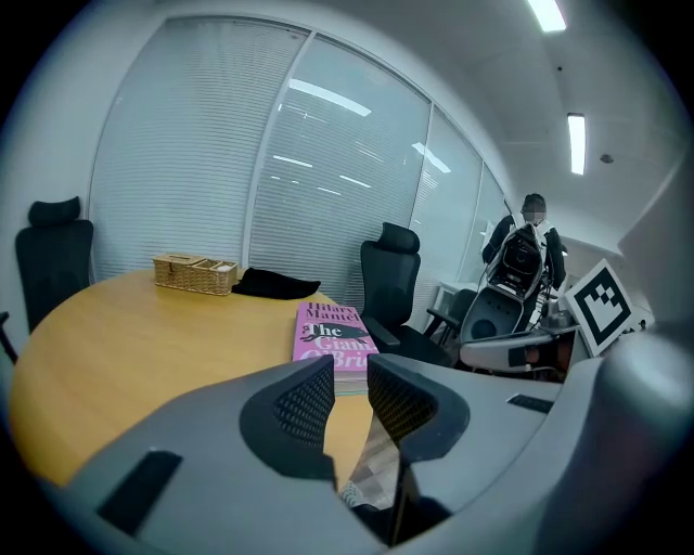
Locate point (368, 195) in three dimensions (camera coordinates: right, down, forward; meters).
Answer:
(0.128, -0.516, 0.976)

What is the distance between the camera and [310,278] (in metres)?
0.988

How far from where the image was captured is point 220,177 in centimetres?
59.8

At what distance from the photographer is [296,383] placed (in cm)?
7.1

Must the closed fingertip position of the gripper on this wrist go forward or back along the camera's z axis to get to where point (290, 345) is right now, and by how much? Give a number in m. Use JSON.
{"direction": "forward", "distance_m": 0.234}

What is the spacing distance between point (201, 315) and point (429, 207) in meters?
1.571

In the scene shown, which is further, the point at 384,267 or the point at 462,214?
the point at 462,214

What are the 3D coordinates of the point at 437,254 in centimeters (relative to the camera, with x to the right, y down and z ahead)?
(87.8, -22.0, 148.3)

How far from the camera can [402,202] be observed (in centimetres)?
111.1

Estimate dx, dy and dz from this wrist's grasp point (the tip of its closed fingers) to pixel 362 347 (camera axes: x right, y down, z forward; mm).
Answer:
(21, 84, 191)

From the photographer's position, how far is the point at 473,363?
132mm

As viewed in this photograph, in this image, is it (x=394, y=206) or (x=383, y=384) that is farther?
(x=394, y=206)

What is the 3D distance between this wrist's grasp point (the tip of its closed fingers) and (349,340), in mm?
216

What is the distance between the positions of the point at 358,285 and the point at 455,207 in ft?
4.241

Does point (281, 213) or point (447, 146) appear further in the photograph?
point (447, 146)

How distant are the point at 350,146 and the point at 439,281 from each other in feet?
4.994

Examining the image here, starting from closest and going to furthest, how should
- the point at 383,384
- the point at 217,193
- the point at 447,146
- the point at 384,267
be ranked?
the point at 383,384, the point at 217,193, the point at 384,267, the point at 447,146

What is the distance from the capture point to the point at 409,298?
108.3cm

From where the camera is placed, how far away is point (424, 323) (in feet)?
5.854

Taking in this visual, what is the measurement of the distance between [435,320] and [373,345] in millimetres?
885

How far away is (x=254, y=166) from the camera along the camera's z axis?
2.147 ft

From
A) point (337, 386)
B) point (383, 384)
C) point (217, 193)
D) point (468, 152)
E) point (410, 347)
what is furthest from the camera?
point (468, 152)

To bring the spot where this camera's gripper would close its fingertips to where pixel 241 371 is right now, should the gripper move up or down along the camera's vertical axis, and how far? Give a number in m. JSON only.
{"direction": "down", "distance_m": 0.117}

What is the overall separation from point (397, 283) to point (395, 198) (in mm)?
598

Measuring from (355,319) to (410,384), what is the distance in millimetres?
342

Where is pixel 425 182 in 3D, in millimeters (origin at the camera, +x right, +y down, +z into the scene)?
(626, -760, 1145)

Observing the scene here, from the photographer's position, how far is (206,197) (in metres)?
0.598
